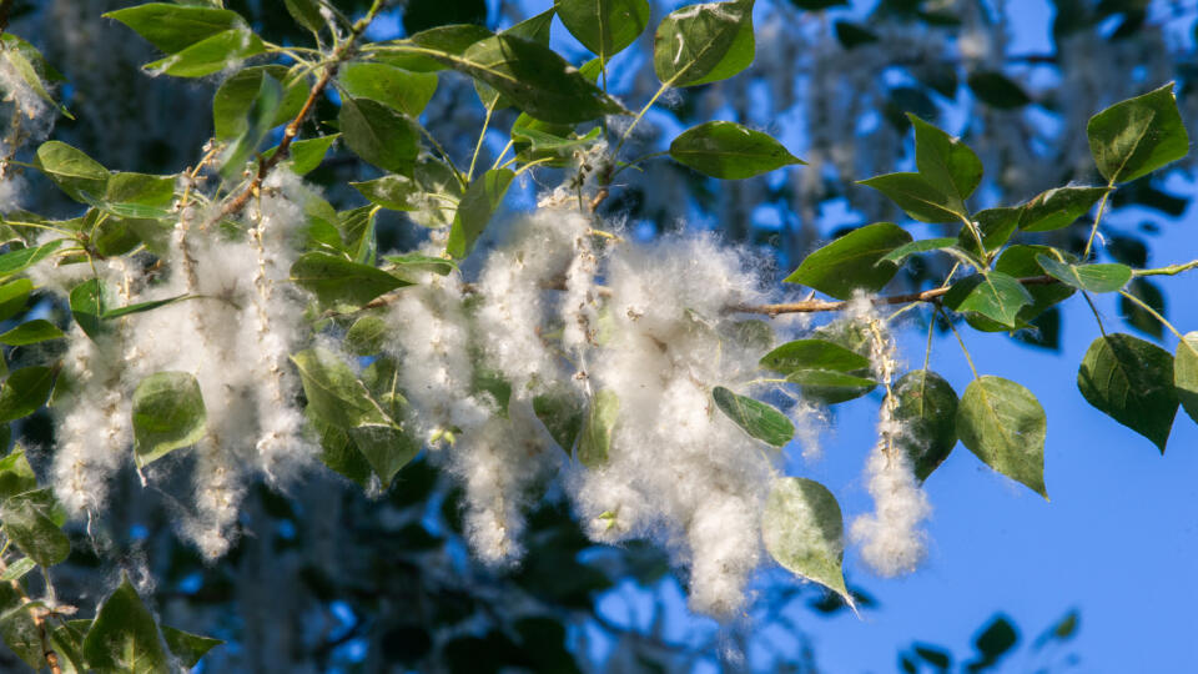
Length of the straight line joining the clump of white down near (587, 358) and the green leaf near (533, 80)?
around 14.6 centimetres
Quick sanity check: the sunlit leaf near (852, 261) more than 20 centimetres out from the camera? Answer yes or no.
yes
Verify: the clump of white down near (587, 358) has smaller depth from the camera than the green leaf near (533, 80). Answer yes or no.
no
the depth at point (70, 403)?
around 62.0 centimetres
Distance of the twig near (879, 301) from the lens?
around 58.9 centimetres
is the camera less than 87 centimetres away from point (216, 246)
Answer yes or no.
yes
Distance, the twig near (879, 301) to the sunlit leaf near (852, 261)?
around 2.3 centimetres
